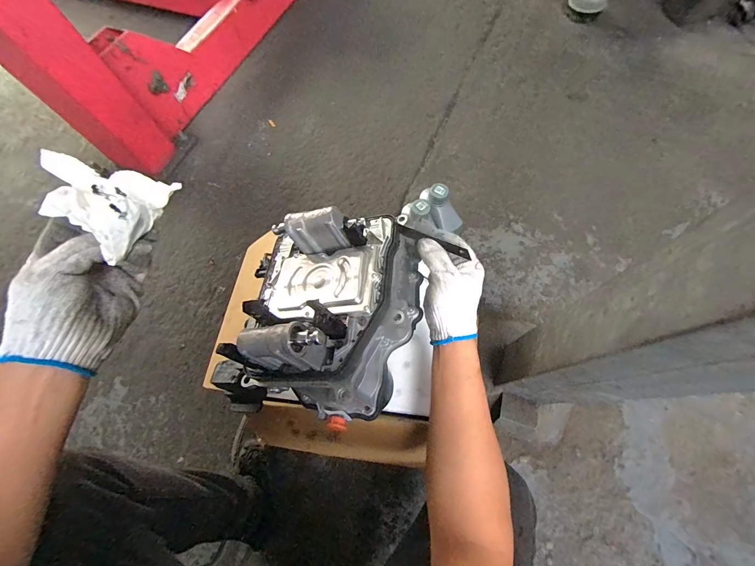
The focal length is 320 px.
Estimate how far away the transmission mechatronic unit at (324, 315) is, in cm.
36.8
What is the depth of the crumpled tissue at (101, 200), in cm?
28.2
